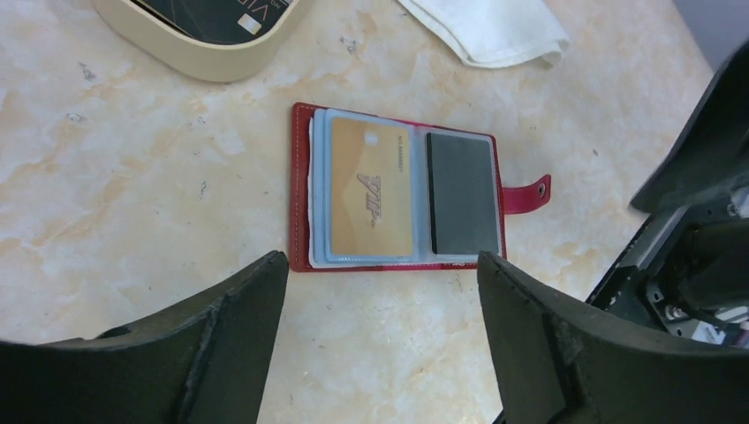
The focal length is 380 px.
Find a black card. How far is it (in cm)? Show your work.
Pixel: (464, 211)
Edge pixels: (459, 137), (466, 253)
Apparent span = sqrt((466 - 459)**2 + (253 - 137)**2) = 116 px
Actual span ~ 8.4 cm
Depth = focal length * actual span / apparent span = 380 * 8.4 / 116 = 27.5 cm
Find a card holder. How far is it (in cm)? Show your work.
Pixel: (433, 211)
Edge pixels: (418, 268), (422, 124)
Apparent span = sqrt((422 - 418)**2 + (268 - 124)**2) = 144 px
Actual span ~ 10.0 cm
Depth = focal length * actual span / apparent span = 380 * 10.0 / 144 = 26.4 cm
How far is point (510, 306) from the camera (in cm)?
11.0
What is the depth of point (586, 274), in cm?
32.0
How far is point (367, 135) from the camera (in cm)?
24.6
